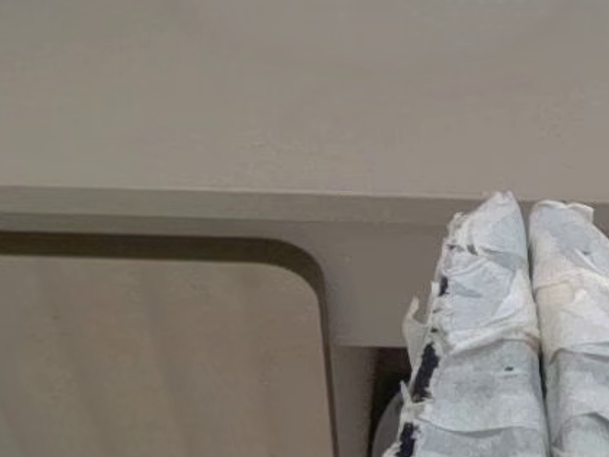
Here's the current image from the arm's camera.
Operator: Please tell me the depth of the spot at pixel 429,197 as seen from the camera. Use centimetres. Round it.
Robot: ~37 centimetres
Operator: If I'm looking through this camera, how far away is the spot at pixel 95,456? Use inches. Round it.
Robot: ~19 inches
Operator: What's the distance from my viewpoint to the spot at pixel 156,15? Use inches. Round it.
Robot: ~19 inches
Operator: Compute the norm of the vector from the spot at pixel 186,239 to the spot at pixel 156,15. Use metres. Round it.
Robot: ~0.14 metres
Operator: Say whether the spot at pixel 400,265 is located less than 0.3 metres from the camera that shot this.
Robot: Nope
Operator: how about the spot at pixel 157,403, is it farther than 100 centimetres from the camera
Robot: Nope
